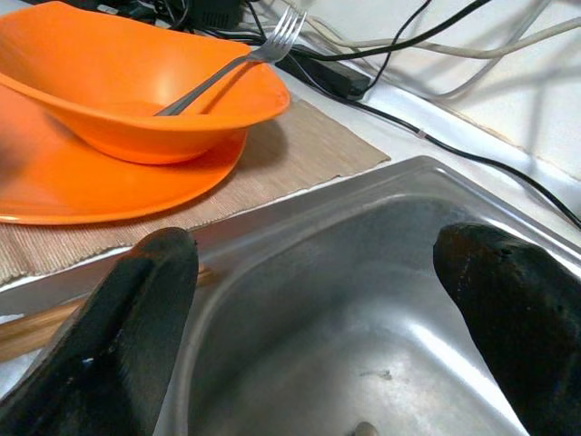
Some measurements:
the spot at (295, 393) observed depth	0.337 m.
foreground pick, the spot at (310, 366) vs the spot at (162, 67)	The spot at (162, 67).
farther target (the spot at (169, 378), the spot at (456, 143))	The spot at (456, 143).
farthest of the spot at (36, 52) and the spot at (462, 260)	The spot at (36, 52).
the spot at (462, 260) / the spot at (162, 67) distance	0.298 m.
